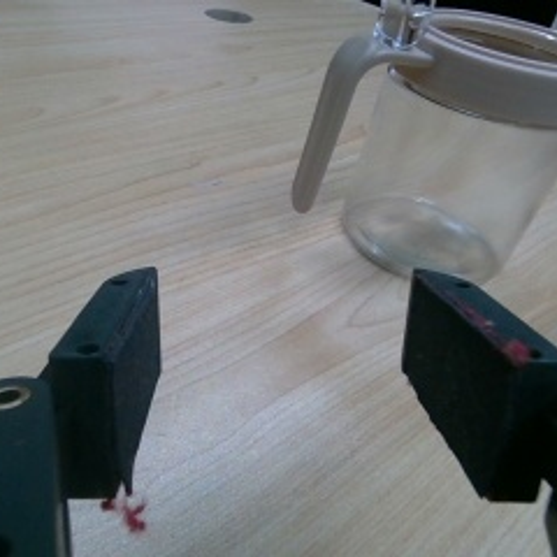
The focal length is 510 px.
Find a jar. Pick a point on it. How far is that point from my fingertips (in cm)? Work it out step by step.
Where the fingertips would meet: at (277, 312), depth: about 11.4 cm
Jar: at (467, 149), depth: about 18.2 cm
Ahead = object depth - fingertip depth = 18.2 - 11.4 = 6.8 cm
Right of the fingertips: about 7.5 cm
Down from the fingertips: about -5.4 cm
Total distance = sqrt(ahead^2 + right^2 + down^2) = sqrt(6.8^2 + 7.5^2 + (-5.4)^2) = 11.5 cm
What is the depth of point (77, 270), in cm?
19.6
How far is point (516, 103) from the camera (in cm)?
16.4
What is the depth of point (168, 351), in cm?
17.3
